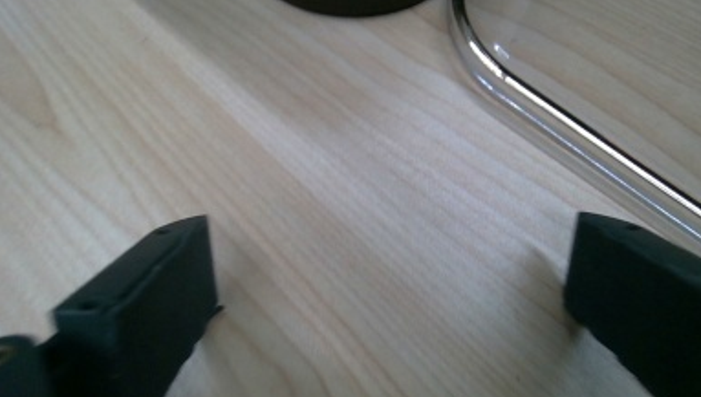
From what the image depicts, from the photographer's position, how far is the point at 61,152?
11.6 cm

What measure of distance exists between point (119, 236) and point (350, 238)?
6.1 cm

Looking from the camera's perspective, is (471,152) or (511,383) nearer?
(511,383)

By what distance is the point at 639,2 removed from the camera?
134 millimetres

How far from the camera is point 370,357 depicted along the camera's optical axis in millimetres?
94

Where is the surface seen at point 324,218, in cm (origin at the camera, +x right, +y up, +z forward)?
(-0.7, -0.5, 10.7)

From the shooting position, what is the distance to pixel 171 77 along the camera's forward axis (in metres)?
0.125

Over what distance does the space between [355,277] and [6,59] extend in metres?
0.132

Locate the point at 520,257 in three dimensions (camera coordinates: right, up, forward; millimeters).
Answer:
(44, -15, 102)

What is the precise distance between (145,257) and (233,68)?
7.7 centimetres

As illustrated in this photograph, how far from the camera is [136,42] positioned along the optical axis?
130 millimetres

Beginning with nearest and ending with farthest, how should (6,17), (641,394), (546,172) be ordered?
(641,394), (546,172), (6,17)

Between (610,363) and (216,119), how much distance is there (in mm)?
122

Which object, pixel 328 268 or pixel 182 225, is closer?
pixel 182 225

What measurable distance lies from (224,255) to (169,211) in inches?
0.80

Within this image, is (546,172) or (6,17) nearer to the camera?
(546,172)

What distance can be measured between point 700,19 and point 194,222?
0.554 ft

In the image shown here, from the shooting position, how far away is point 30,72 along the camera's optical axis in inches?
4.98

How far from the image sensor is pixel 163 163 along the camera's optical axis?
0.114 meters

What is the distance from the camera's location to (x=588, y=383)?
9.1 cm

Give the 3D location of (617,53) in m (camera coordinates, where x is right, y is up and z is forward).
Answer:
(0.086, 0.046, 0.126)

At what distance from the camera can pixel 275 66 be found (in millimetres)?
126

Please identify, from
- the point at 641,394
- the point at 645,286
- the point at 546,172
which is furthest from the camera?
the point at 546,172
